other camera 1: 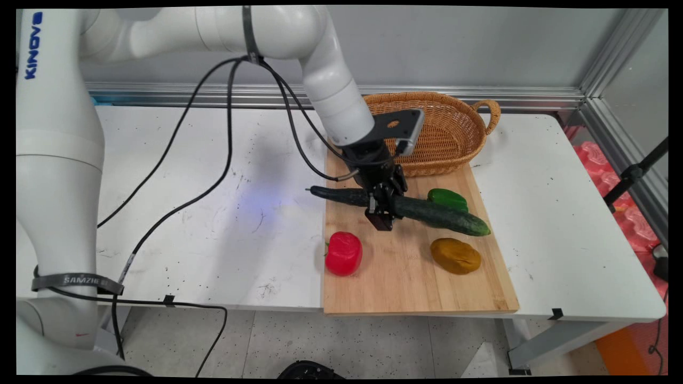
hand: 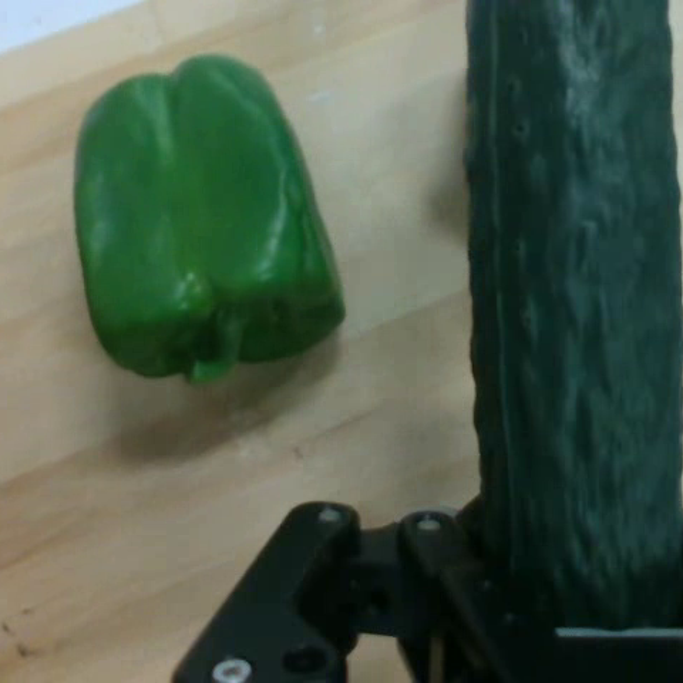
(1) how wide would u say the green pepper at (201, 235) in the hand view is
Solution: 63 millimeters
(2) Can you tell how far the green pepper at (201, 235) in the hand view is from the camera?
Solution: 221 millimeters
